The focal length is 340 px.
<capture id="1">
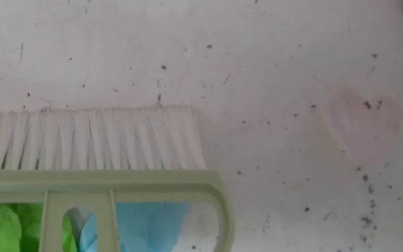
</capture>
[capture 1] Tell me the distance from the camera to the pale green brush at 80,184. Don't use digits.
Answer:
Ten centimetres
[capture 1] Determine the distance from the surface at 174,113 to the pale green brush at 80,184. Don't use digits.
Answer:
Seven centimetres
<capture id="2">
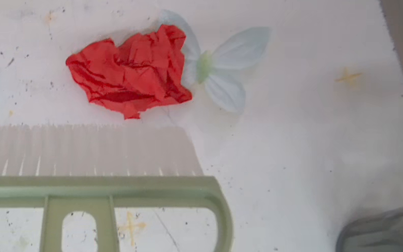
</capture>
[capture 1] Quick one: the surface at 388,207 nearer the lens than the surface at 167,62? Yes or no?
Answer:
No
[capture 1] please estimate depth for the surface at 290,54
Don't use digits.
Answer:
Eighteen centimetres
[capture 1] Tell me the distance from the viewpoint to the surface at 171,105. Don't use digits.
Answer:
Sixteen centimetres
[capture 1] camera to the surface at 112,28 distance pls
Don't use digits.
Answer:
Sixteen centimetres
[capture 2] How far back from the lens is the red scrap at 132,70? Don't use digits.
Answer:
Thirty centimetres
